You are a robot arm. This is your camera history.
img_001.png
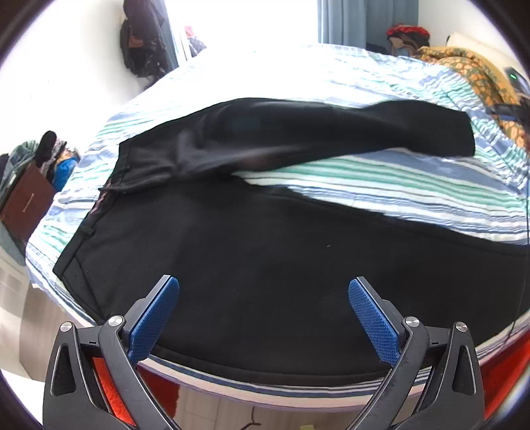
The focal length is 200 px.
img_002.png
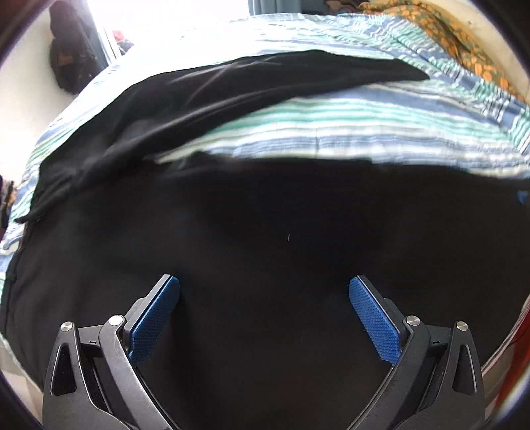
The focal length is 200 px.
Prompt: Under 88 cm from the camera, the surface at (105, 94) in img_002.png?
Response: Yes.

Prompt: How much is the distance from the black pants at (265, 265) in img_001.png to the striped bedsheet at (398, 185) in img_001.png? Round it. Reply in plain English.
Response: Around 26 cm, point to point.

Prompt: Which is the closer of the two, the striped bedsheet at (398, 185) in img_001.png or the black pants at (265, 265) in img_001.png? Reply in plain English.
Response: The closer one is the black pants.

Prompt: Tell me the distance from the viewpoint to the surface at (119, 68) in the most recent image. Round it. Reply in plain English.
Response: Around 67 cm.

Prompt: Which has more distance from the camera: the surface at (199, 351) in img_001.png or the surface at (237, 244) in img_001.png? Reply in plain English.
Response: Farther: the surface at (237, 244) in img_001.png

